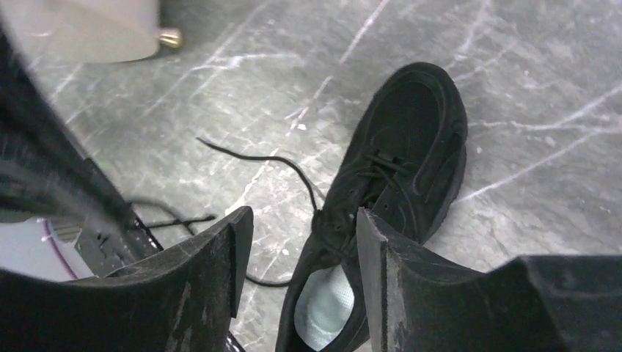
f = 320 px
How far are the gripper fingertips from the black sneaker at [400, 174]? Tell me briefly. That's about 4.6 inches.
